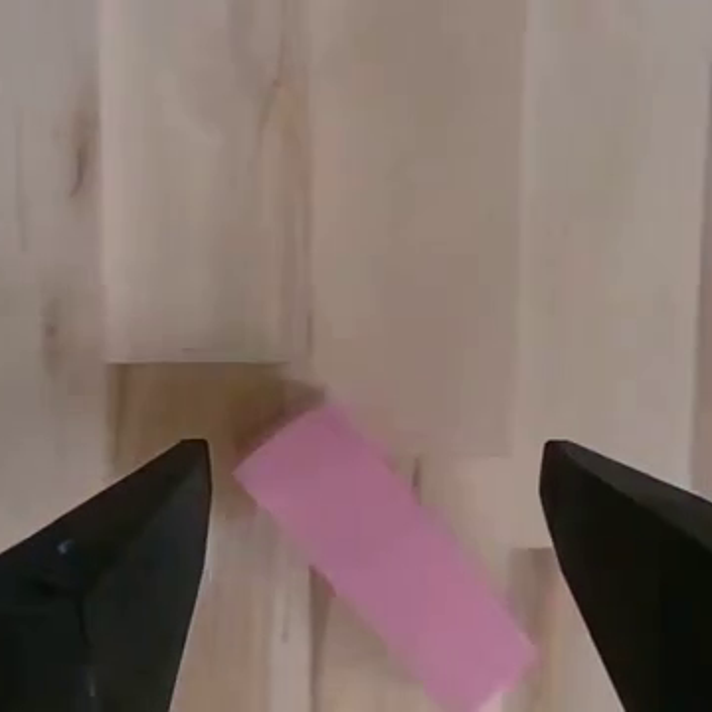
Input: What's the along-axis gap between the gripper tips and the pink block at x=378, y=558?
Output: 17 millimeters
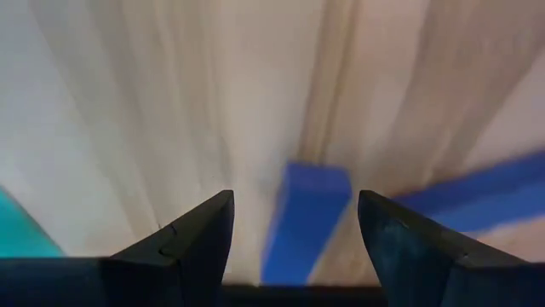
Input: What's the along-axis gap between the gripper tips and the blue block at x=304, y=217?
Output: 8 millimeters
